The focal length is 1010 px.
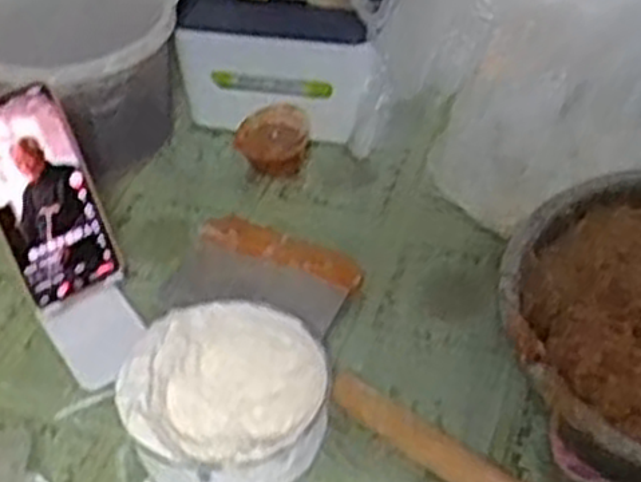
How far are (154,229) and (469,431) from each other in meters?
0.324

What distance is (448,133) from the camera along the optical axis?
31.51 inches

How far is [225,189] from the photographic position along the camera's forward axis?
91.5 centimetres

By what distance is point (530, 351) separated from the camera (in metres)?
0.611

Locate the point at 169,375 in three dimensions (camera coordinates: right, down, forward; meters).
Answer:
(-0.102, 0.090, 0.673)

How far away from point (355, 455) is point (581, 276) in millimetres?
195

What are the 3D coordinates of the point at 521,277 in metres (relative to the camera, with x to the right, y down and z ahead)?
(0.128, 0.024, 0.647)

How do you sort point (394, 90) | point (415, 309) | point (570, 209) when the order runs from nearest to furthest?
point (570, 209) → point (415, 309) → point (394, 90)

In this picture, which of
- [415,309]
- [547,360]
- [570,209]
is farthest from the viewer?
[415,309]

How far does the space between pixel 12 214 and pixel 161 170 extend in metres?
0.242

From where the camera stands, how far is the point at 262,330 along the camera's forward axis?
71.2cm

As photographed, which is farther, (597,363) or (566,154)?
(566,154)

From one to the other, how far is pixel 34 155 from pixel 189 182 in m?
0.229

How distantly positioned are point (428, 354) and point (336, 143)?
25.0 centimetres

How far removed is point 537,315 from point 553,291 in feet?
0.103

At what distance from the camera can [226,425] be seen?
0.691 m

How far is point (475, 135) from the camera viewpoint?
2.644ft

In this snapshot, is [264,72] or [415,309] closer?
[415,309]

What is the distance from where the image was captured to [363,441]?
69.7 centimetres

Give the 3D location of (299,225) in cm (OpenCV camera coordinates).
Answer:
(-1.8, -1.3, 85.4)

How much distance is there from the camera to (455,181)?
0.807 metres

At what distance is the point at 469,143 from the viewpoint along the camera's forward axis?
2.642 ft

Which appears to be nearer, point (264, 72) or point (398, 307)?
point (398, 307)
